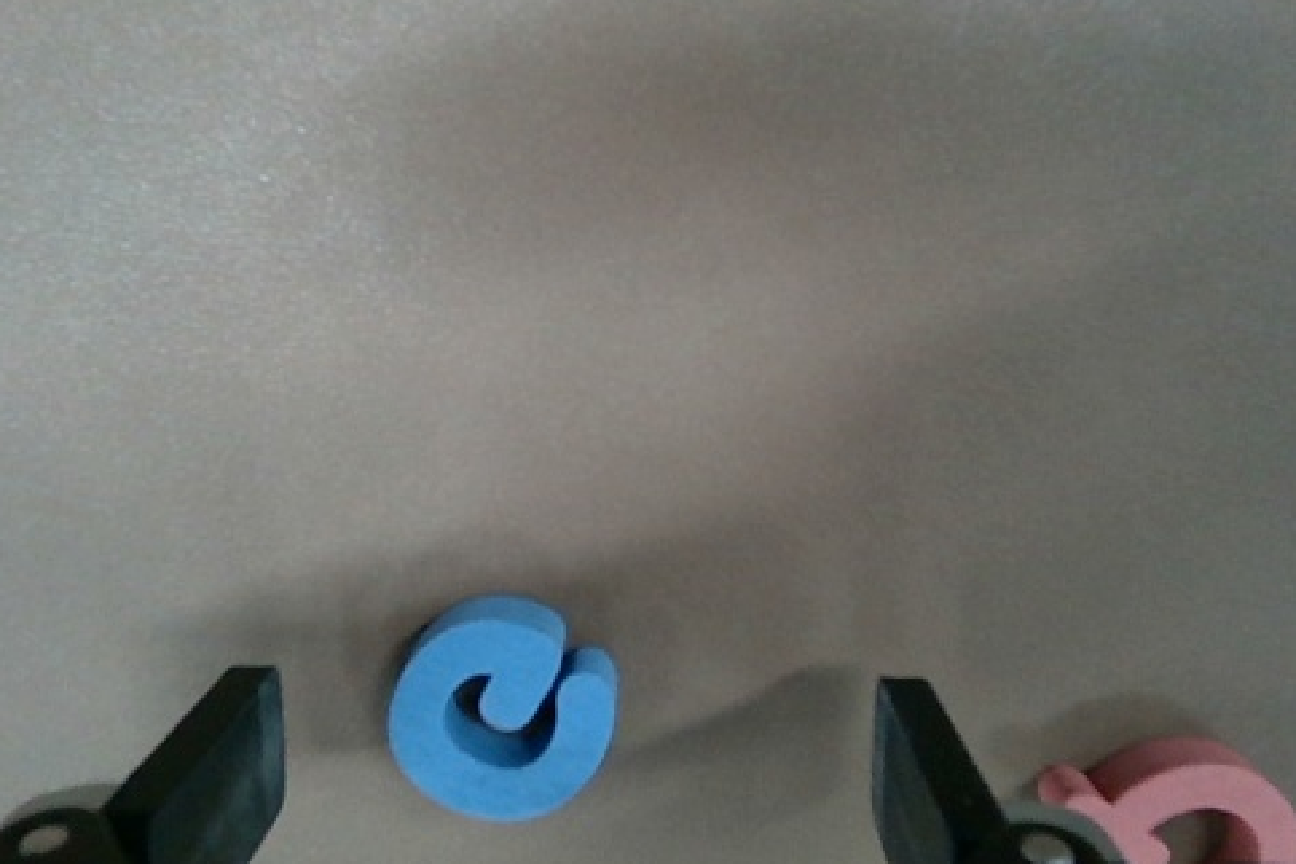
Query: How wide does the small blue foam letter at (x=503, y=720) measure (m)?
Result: 0.031 m
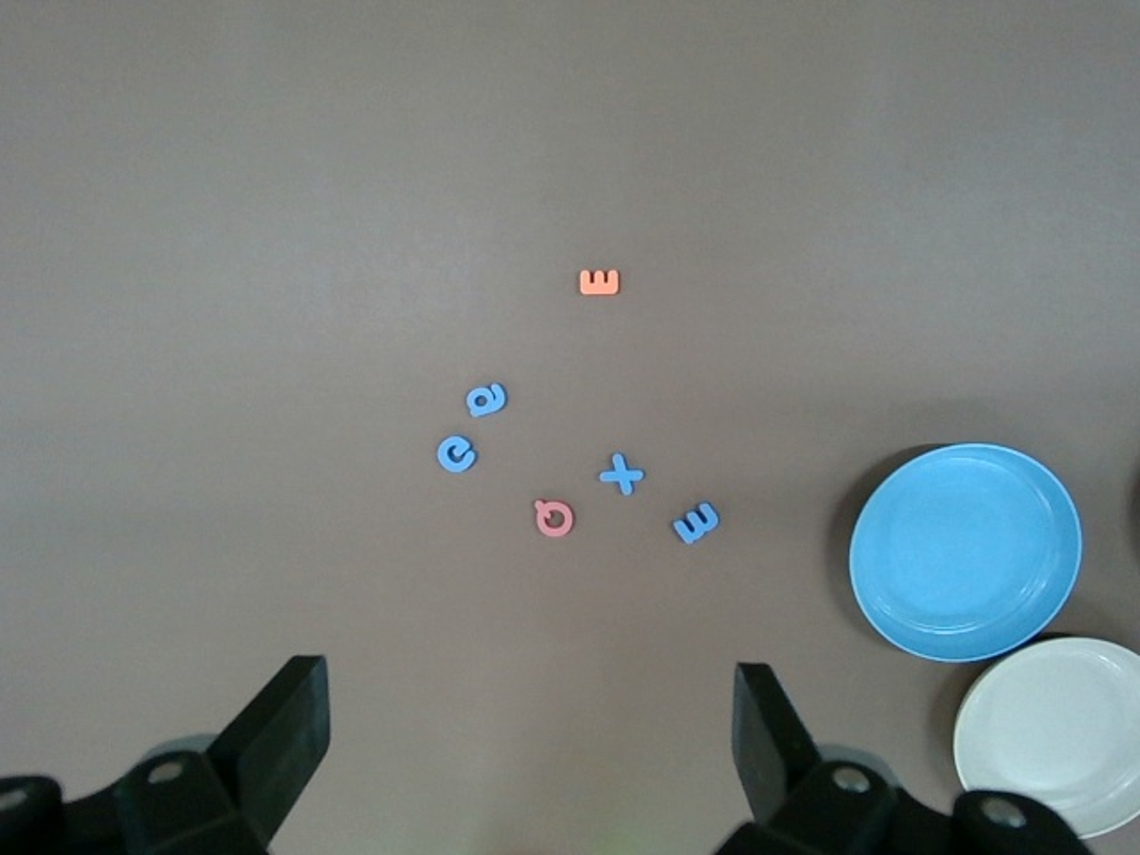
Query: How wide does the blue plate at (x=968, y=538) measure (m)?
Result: 0.194 m
